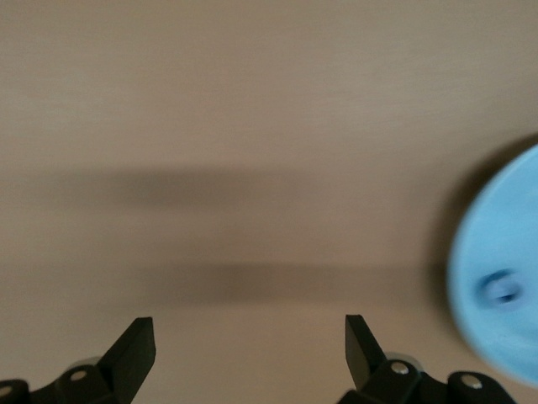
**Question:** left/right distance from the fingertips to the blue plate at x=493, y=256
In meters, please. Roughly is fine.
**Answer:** For the blue plate at x=493, y=256: 0.18 meters to the right.

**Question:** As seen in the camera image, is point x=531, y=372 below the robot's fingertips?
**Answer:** Yes.

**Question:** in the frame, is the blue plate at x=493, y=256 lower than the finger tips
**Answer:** No.

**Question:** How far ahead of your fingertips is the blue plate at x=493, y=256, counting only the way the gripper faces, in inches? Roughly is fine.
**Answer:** About 3 inches.

